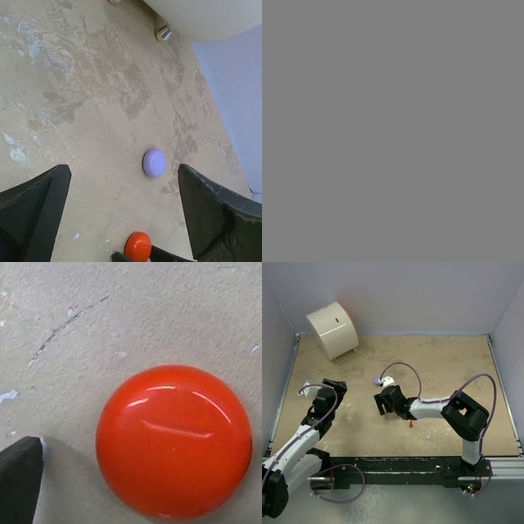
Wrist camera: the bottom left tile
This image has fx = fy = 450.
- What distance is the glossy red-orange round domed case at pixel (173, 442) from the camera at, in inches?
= 5.4
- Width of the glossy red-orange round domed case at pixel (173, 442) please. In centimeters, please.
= 5.0
